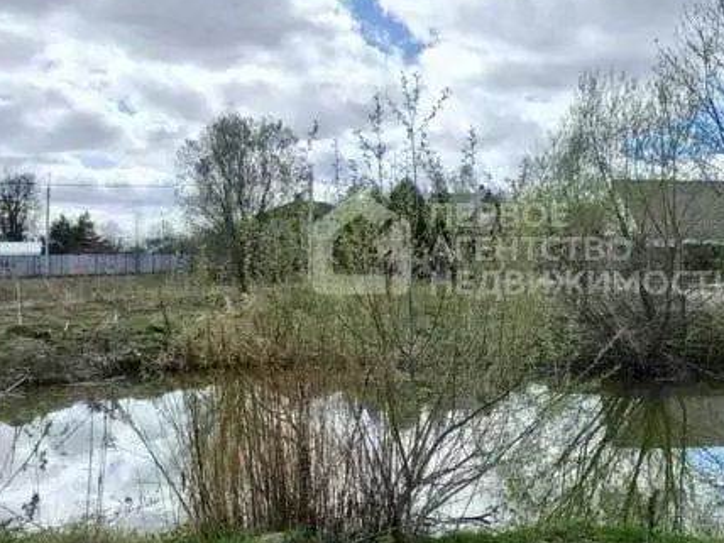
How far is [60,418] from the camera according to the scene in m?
14.0

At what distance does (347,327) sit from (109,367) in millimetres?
13604

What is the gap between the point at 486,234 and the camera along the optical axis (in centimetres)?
630

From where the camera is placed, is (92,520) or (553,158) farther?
(553,158)

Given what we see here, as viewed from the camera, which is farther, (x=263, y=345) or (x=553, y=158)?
(x=553, y=158)

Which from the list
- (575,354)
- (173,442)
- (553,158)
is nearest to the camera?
(173,442)

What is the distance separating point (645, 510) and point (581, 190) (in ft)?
30.8

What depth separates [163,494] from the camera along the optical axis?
8.26 meters

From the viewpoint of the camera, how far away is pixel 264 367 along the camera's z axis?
5645mm

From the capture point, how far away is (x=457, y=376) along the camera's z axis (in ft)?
18.9

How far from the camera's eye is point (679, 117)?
60.6 feet

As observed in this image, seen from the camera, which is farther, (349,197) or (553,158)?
(553,158)

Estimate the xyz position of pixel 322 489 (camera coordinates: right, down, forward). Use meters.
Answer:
(-0.22, 1.39, 5.80)

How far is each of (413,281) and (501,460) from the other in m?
1.63

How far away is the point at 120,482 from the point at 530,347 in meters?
4.90

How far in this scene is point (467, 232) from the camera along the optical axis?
620 cm

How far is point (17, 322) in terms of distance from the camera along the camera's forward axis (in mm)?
21746

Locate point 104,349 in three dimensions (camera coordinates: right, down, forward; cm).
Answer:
(-507, 156, 1921)

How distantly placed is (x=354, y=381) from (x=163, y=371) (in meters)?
12.3

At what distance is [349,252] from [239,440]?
54.8 inches

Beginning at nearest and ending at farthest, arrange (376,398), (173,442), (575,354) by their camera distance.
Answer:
(376,398), (173,442), (575,354)

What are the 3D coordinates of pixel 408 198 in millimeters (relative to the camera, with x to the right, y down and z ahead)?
(331, -484, 5838)

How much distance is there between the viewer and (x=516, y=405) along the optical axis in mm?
6345
